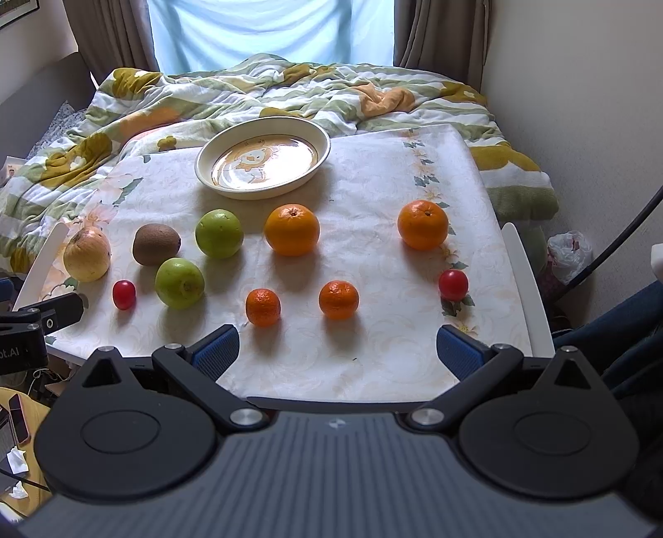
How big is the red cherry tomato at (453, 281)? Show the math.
Physical size ~ 3.1 cm
Edge pixels: (453, 269), (453, 301)
Size in pixels = 301 - 269 = 32 px
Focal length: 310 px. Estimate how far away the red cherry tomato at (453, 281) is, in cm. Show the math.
Distance from the camera = focal length * physical size / size in pixels = 310 * 3.1 / 32 = 30.0 cm
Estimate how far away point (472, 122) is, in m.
0.834
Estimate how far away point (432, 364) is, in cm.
25.3
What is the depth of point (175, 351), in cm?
8.5
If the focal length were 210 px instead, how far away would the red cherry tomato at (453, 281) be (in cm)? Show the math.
Distance from the camera = focal length * physical size / size in pixels = 210 * 3.1 / 32 = 20.3 cm
